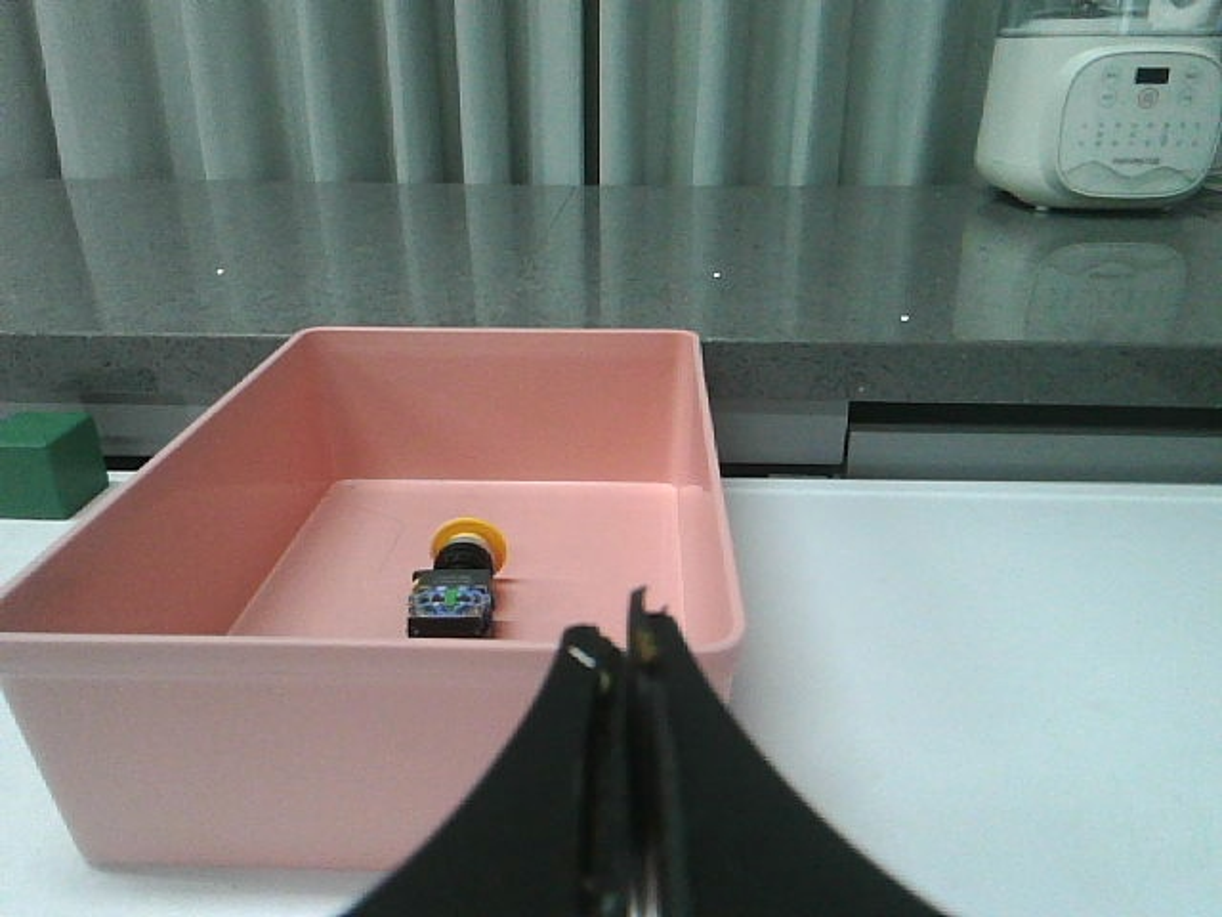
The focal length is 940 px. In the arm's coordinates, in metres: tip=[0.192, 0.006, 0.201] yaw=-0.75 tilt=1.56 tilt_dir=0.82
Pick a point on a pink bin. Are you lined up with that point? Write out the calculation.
Pink bin: at (384, 765)
Where the gripper would land, going straight down: below the image
Error right in the image ≈ -0.080 m
Error up in the image ≈ 0.146 m
Image right, in the arm's axes = (cos(yaw), sin(yaw)) = (cos(-0.75), sin(-0.75)) = (0.732, -0.682)
Image up, in the arm's axes = (-sin(yaw), cos(yaw)) = (0.682, 0.732)
Move = error right · image right + error up · image up = -0.080 · (0.732, -0.682) + 0.146 · (0.682, 0.732) = (0.041, 0.161) m
New position = tip + move = (0.192, 0.006) + (0.041, 0.161) = (0.233, 0.167) m
Distance to move = √(0.041² + 0.161²) = 0.166 m
Lined up (within 0.02 m)? 0.166 ≥ 0.02, so no
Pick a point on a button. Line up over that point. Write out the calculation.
Button: at (459, 579)
Where the gripper would land, going straight down: below the image
Error right in the image ≈ -0.079 m
Error up in the image ≈ 0.284 m
Image right, in the arm's axes = (cos(yaw), sin(yaw)) = (cos(-0.75), sin(-0.75)) = (0.732, -0.682)
Image up, in the arm's axes = (-sin(yaw), cos(yaw)) = (0.682, 0.732)
Move = error right · image right + error up · image up = -0.079 · (0.732, -0.682) + 0.284 · (0.682, 0.732) = (0.136, 0.262) m
New position = tip + move = (0.192, 0.006) + (0.136, 0.262) = (0.328, 0.268) m
Distance to move = √(0.136² + 0.262²) = 0.295 m
Lined up already (within 0.02 m)? 0.295 ≥ 0.02, so no
